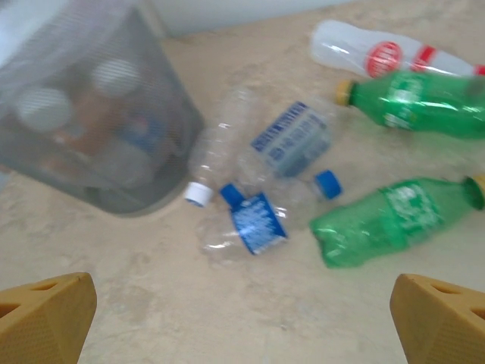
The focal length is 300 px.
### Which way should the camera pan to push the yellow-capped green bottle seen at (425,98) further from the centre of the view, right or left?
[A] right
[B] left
B

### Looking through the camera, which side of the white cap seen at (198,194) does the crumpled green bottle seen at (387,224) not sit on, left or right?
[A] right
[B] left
B

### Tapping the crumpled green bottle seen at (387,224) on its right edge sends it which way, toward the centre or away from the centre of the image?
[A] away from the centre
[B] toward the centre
B

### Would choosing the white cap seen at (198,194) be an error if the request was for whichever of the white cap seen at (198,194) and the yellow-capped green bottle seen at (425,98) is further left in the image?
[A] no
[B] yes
A

